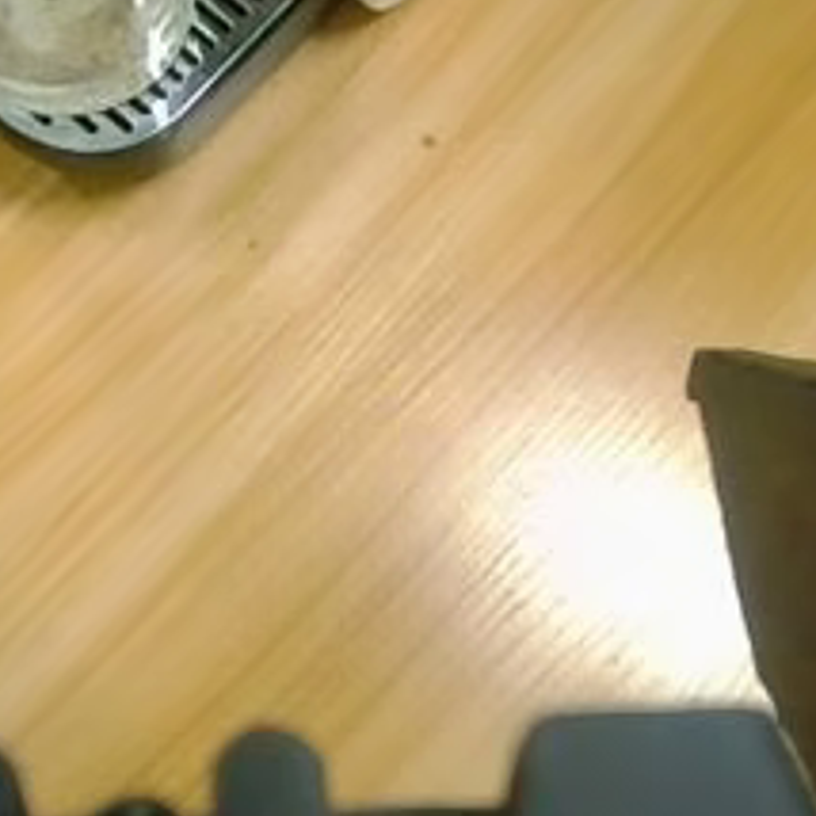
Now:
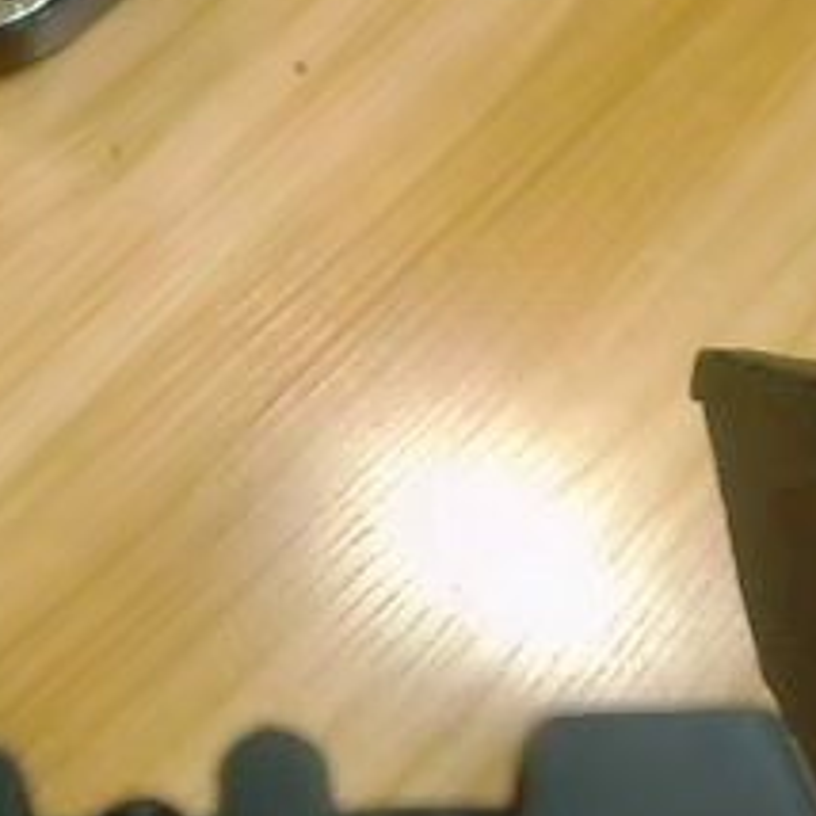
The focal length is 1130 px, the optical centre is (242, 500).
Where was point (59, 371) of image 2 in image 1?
[211, 463]
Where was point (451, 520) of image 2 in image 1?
[607, 588]
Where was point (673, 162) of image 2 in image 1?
out of view
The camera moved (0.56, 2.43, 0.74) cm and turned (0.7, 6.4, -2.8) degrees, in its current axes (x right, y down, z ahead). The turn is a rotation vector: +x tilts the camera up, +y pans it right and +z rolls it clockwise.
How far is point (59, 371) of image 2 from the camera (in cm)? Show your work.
Same point in image 1: (211, 463)
Lens distortion: small
With the camera's turn undone = (211, 463) rotated by (-0.7, -6.4, 2.8) degrees = (85, 472)
Disparity in y = 472 − 371 = 101 px
Pixels from centre = 472 − 500 = -28 px
Depth = (focal length × move down − pixels from centre × move ahead) ÷ disparity = (1130 × 2.43 − (-28) × 0.74) ÷ 101 = (2745.9 − (-20.72)) ÷ 101 = 2766.62 ÷ 101 = 27.4 cm
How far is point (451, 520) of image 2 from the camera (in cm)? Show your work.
Same point in image 1: (607, 588)
Lens distortion: small
With the camera's turn undone = (607, 588) rotated by (-0.7, -6.4, 2.8) degrees = (467, 613)
Disparity in y = 613 − 520 = 93 px
Pixels from centre = 613 − 500 = 113 px
Depth = (focal length × move down − pixels from centre × move ahead) ÷ disparity = (1130 × 2.43 − 113 × 0.74) ÷ 93 = (2745.9 − 83.62) ÷ 93 = 2662.28 ÷ 93 = 28.6 cm
